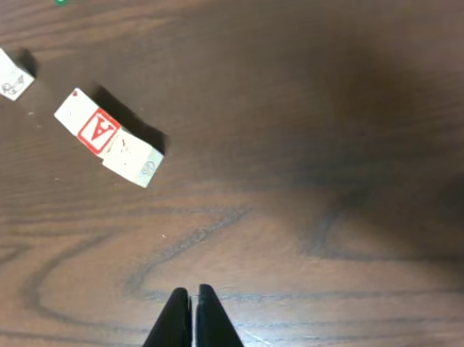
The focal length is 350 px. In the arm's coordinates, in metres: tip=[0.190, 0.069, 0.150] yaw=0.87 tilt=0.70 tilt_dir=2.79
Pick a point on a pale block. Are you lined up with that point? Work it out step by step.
Pale block: pixel (134, 158)
Spot straight below the gripper: (249, 286)
Error right in the picture ≈ -0.078 m
Error up in the picture ≈ 0.091 m
Picture right, in the arm's axes = (cos(yaw), sin(yaw)) = (cos(0.87), sin(0.87)) = (0.645, 0.764)
Picture up, in the arm's axes = (-sin(yaw), cos(yaw)) = (-0.764, 0.645)
Move = error right · picture right + error up · picture up = -0.078 · (0.645, 0.764) + 0.091 · (-0.764, 0.645) = (-0.120, -0.001) m
Goal = tip + move = (0.190, 0.069) + (-0.120, -0.001) = (0.070, 0.068) m
Length of the move = √((-0.120)² + (-0.001)²) = 0.120 m
Lined up (within 0.02 m)? 0.120 ≥ 0.02, so no
